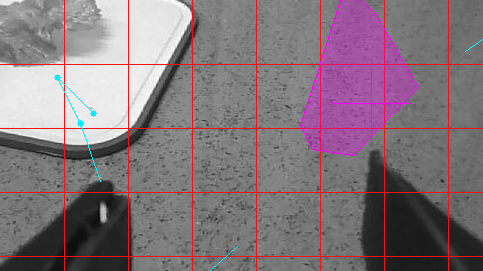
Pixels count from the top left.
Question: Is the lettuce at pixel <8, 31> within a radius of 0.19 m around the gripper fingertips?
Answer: Nope.

